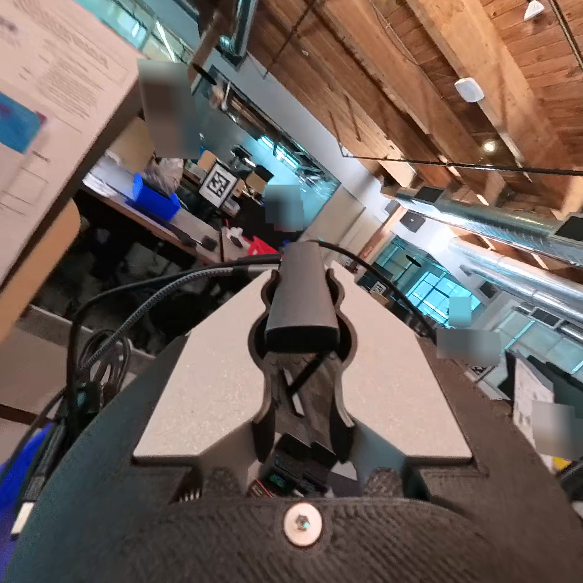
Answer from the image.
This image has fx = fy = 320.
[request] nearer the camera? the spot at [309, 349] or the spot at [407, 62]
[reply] I'd say the spot at [309, 349].
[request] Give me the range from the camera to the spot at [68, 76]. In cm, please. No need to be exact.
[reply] 42 cm.
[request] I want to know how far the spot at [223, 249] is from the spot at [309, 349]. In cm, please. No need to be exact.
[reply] They're about 179 cm apart.
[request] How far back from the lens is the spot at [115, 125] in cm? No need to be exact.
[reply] It's 44 cm away.
